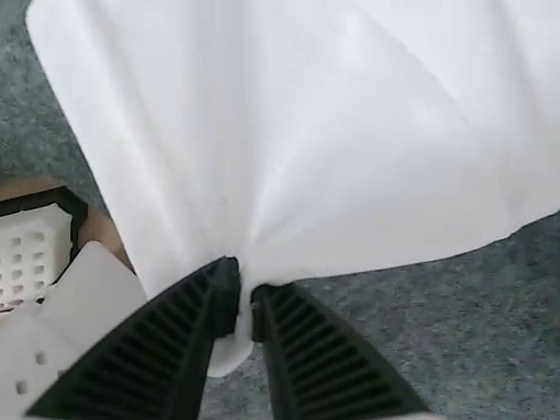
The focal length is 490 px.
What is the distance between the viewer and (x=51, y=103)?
192mm

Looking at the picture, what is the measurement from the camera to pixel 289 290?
4.70 inches

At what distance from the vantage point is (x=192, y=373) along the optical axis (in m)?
0.098

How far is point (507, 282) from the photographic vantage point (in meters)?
0.215

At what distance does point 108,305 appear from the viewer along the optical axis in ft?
0.721

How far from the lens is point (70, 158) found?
0.667 ft

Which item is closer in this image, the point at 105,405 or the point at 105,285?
the point at 105,405

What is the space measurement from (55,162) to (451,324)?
7.41 inches

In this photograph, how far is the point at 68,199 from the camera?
21.4 cm

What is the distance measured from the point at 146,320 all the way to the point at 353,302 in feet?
0.463

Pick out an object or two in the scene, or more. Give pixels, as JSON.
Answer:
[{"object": "white shirt", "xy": [355, 127]}]

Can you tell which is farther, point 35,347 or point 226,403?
point 226,403

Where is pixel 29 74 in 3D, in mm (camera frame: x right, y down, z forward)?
(-95, -52, 186)

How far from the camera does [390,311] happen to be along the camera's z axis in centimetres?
23.0

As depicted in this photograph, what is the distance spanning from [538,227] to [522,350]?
69mm

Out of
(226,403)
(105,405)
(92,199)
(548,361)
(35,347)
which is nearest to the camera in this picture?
(105,405)

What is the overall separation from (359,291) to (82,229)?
0.420ft

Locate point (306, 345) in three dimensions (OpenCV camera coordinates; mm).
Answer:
(5, 27, 100)
